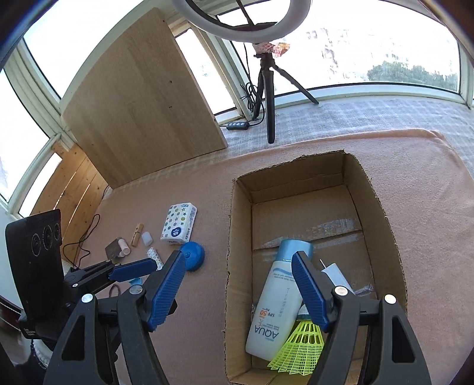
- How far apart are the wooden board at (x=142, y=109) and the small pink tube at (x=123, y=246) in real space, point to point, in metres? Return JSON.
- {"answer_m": 0.345}
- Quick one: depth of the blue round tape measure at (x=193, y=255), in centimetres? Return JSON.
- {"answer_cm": 27.6}
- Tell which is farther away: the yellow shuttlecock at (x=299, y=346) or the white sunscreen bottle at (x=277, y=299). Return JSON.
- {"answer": "white sunscreen bottle"}
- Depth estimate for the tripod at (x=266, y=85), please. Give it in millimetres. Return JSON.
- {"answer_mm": 311}
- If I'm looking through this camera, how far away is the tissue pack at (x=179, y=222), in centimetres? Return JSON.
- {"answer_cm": 30.8}
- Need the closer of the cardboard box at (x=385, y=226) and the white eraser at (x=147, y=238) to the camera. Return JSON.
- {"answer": "cardboard box"}
